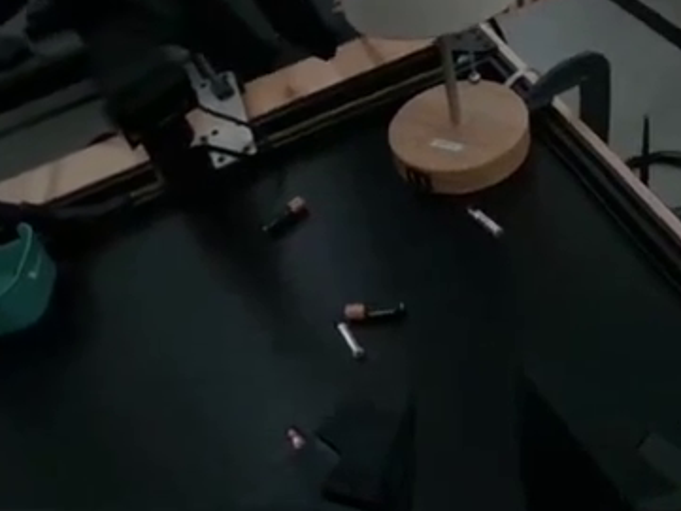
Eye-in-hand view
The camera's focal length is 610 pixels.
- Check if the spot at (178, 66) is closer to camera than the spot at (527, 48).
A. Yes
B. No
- A
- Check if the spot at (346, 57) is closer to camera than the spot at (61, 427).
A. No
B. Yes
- A
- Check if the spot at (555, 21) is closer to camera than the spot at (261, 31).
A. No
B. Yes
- A
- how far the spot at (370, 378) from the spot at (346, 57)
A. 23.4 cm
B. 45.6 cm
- B
